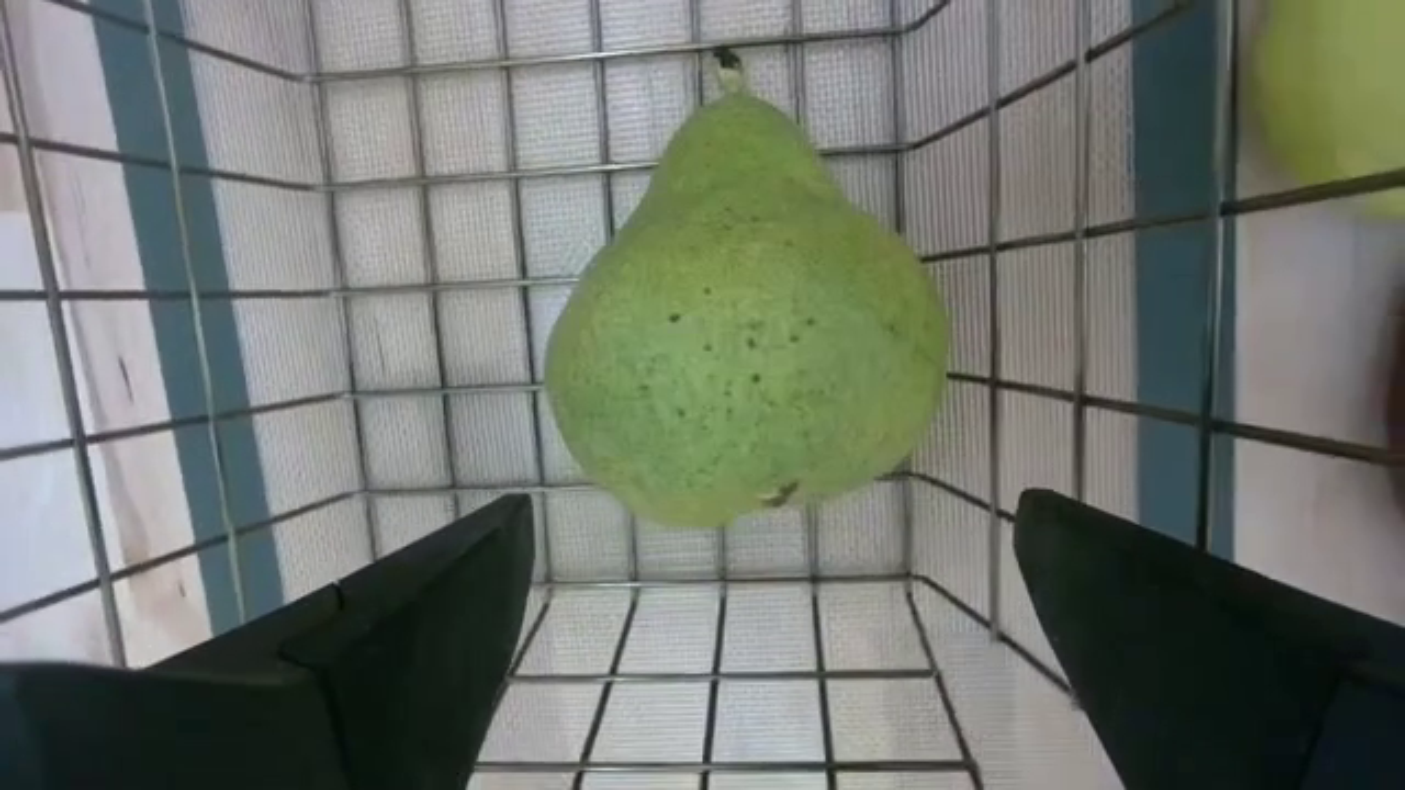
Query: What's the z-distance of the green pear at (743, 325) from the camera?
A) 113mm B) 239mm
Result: A
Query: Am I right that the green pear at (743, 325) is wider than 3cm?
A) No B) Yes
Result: B
